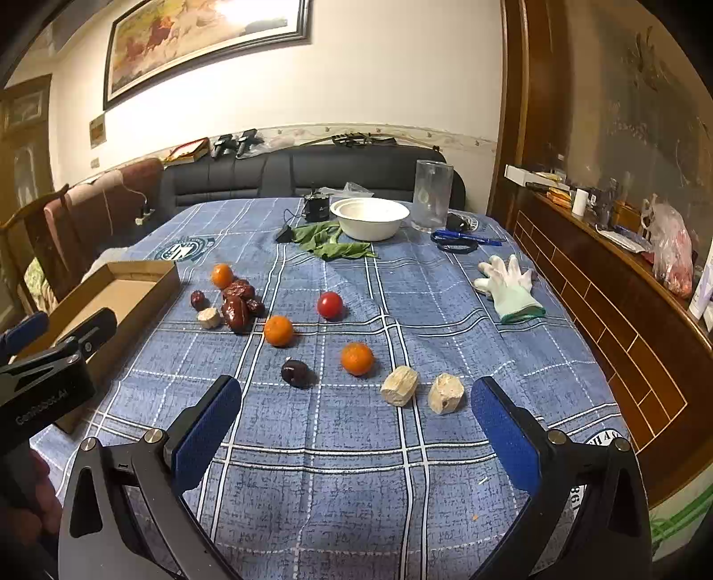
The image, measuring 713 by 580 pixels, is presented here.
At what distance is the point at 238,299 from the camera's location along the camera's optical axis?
0.30 metres

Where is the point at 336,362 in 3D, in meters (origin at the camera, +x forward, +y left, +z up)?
(0.262, 0.017, -0.062)

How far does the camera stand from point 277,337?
0.873 ft

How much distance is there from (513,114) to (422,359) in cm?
134.0

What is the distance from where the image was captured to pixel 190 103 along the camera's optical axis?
3.998 ft

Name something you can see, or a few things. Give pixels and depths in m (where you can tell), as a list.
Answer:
- dark plum [295,373]: 0.230 m
- white bowl [371,219]
- clear jug [433,194]
- red tomato [330,305]: 0.306 m
- wooden sideboard [624,286]
- white glove [510,286]: 0.335 m

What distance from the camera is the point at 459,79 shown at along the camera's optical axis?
1.09 metres

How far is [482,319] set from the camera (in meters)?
0.28

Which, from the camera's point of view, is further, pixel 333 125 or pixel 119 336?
pixel 333 125

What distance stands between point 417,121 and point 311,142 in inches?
23.78

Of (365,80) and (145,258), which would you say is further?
(365,80)

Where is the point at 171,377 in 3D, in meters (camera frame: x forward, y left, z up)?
(0.227, 0.187, -0.081)

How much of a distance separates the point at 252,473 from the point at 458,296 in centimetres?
30.1

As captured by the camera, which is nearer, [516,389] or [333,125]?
[516,389]

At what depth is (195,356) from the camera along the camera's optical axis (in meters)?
0.26

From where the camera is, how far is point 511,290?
1.072ft

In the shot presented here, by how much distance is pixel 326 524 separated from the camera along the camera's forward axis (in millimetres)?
127

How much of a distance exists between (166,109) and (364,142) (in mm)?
1444
